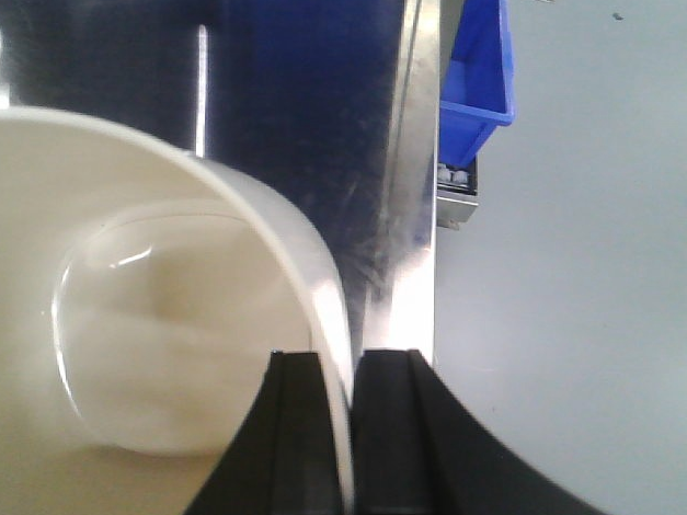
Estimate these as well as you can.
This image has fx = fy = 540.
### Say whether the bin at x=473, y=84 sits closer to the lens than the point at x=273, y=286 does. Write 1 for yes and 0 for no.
0

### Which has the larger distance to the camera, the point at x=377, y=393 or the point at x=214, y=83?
point at x=214, y=83

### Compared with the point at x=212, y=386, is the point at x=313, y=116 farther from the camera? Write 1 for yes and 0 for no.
1

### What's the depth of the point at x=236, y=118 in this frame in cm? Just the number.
37.8

